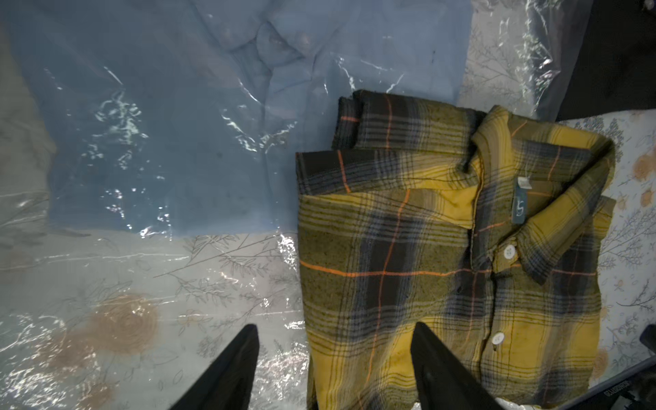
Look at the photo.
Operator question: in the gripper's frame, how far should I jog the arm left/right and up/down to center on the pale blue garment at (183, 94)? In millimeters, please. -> left by 107 millimeters, then up by 79 millimeters
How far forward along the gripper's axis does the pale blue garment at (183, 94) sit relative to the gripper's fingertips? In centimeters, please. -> 12.0 centimeters
